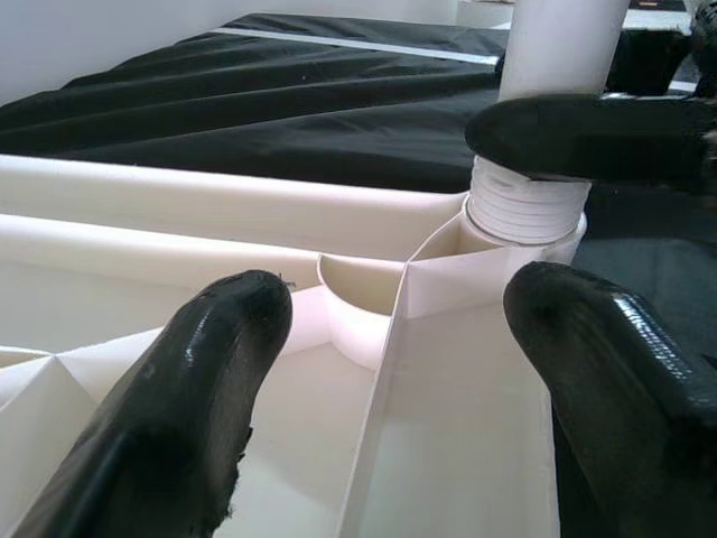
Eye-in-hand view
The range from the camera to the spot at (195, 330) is 0.068 m.
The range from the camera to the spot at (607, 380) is 0.067 m.
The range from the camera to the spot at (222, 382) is 0.066 m.
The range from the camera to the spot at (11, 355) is 0.194 m.
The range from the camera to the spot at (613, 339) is 0.067 m.
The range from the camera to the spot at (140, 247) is 0.242 m.
